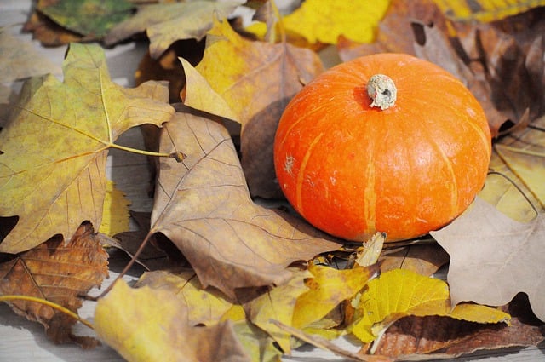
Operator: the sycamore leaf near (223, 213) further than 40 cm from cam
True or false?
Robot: true
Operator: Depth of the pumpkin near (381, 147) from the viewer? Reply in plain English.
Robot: The depth is 70.0 cm.
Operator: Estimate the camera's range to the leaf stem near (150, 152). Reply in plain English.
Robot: It's roughly 72.7 cm from the lens.
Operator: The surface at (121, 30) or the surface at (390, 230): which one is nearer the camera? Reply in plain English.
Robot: The surface at (390, 230) is closer to the camera.
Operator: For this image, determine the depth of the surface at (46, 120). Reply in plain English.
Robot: Looks like 74.8 cm.
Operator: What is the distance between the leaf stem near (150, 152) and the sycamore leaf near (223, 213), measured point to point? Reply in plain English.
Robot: I'd say 7.5 cm.
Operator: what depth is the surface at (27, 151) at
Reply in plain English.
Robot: Estimated at 73.4 cm.
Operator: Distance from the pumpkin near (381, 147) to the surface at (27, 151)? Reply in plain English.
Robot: 26.0 cm
